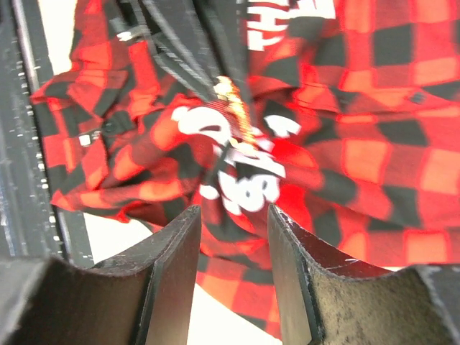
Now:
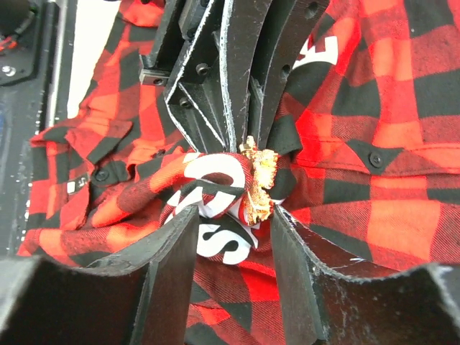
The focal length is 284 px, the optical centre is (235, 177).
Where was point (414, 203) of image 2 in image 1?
[367, 136]
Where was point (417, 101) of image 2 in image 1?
[374, 52]
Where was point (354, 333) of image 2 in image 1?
on the gripper
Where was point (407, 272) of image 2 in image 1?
on the gripper
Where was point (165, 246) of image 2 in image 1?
on the gripper
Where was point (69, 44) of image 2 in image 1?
out of view
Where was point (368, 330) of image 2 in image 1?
on the gripper
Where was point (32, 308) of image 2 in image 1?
on the gripper
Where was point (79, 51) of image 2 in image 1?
out of view
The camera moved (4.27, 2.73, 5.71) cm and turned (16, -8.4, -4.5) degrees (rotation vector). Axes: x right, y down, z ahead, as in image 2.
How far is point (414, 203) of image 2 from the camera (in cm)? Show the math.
Match in image 1: (367, 136)
Lens distortion: small
Corrected for the turn = (367, 136) rotated by (-16, 8.4, 4.5) degrees = (422, 229)
Parallax in y = 229 - 203 = 26 px
Pixels from centre = 229 - 177 = 52 px
Depth = (focal length × move down - pixels from centre × move ahead) / parallax = (284 × 2.73 - 52 × 5.71) / 26 = (775.32 - 296.92) / 26 = 478.4 / 26 = 18.4 cm
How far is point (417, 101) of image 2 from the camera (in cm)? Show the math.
Match in image 1: (374, 52)
Lens distortion: small
Corrected for the turn = (374, 52) rotated by (-16, 8.4, 4.5) degrees = (423, 144)
Parallax in y = 144 - 101 = 43 px
Pixels from centre = 144 - 177 = -33 px
Depth = (focal length × move down - pixels from centre × move ahead) / parallax = (284 × 2.73 - (-33) × 5.71) / 43 = (775.32 - (-188.43)) / 43 = 963.75 / 43 = 22.4 cm
